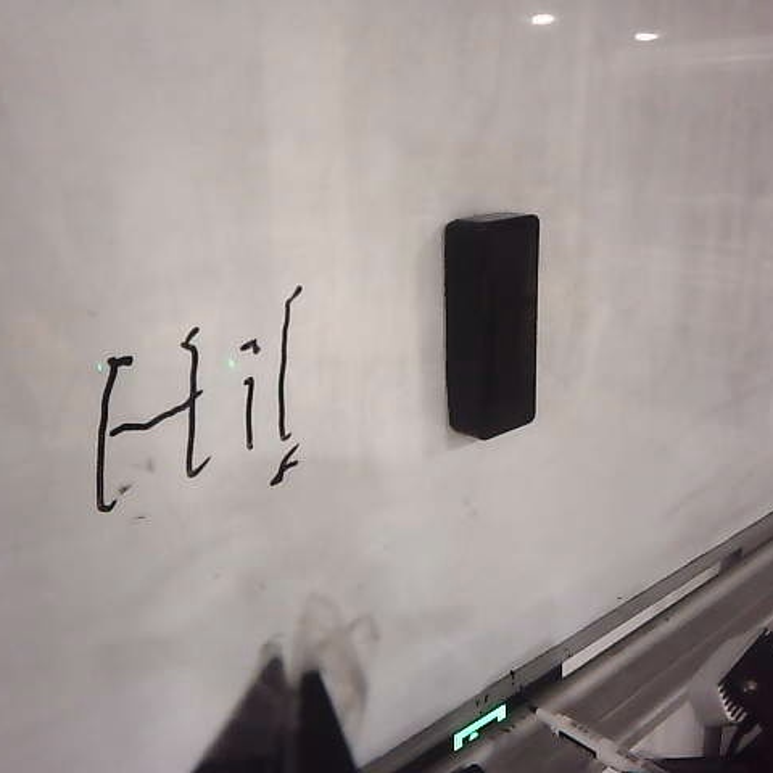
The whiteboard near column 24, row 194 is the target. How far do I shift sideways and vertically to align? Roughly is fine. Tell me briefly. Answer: 11 cm left and 1 cm up.
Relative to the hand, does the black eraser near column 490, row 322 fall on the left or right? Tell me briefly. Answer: I'd say right.
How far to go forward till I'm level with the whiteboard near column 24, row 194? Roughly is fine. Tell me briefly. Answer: 20 cm along the approach axis.
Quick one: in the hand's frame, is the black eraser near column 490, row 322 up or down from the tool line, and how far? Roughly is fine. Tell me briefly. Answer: Move the gripper 8 cm down.
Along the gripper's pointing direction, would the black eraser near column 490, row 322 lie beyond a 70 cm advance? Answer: Nope.
